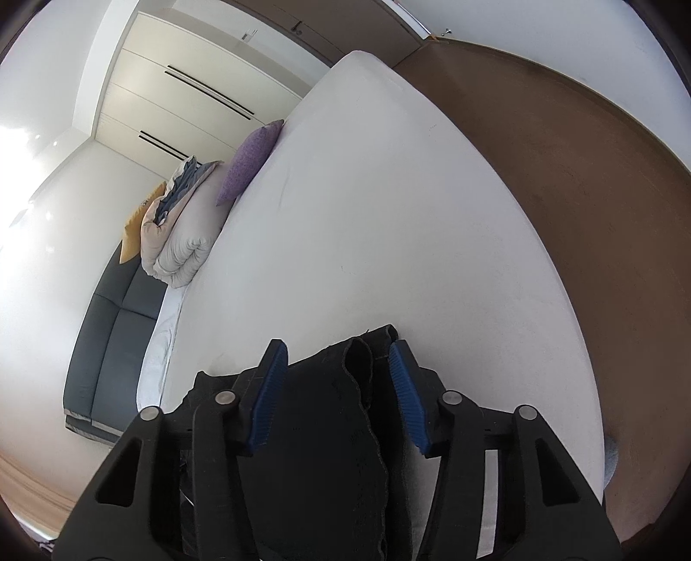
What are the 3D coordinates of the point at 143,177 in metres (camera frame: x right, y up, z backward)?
(-2.225, 1.117, -2.231)

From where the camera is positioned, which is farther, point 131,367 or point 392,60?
point 392,60

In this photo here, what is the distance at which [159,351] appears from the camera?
49.99 inches

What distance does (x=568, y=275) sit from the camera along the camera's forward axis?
638 mm

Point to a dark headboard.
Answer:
(108, 345)

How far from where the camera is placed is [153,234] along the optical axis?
3.555 ft

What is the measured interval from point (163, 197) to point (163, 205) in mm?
60

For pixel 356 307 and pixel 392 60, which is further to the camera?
pixel 392 60

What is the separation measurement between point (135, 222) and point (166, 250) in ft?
0.82

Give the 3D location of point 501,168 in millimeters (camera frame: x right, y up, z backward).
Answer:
(726, 487, -971)

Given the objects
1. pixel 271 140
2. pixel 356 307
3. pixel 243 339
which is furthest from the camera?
pixel 271 140

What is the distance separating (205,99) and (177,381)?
2.41 m

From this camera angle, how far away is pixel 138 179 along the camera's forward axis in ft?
7.14

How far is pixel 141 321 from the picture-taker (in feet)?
5.05

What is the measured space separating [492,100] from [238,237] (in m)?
1.58

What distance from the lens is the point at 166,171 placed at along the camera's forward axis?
2.40m

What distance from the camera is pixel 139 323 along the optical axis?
60.00 inches

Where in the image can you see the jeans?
[345,410]

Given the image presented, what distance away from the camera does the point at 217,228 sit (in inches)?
48.16
